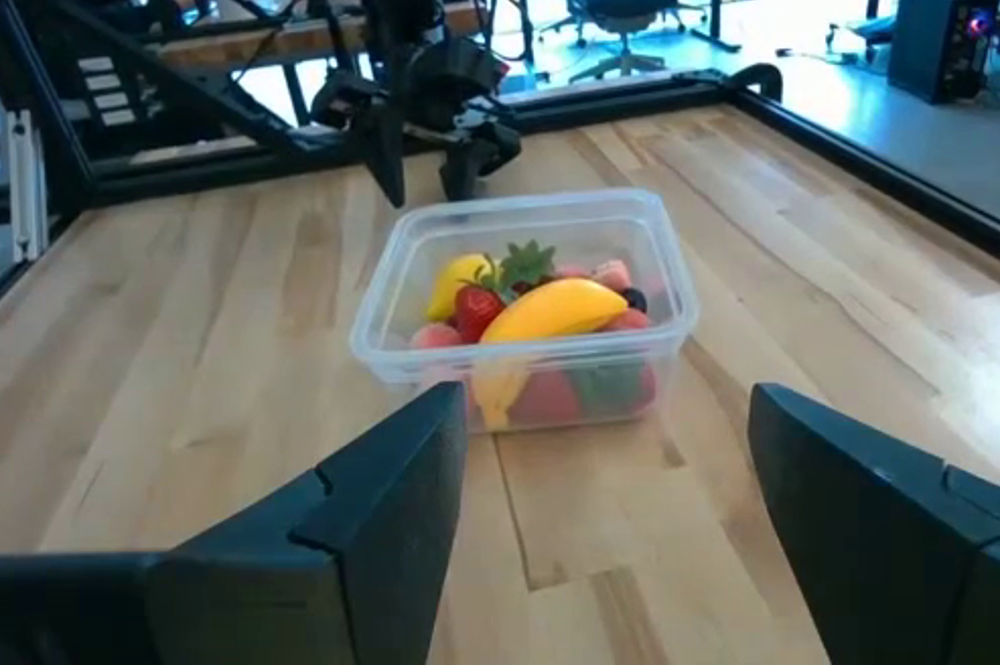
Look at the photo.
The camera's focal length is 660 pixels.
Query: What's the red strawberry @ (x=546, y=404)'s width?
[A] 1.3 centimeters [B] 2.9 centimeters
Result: B
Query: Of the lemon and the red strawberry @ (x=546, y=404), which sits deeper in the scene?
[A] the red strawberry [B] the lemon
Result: B
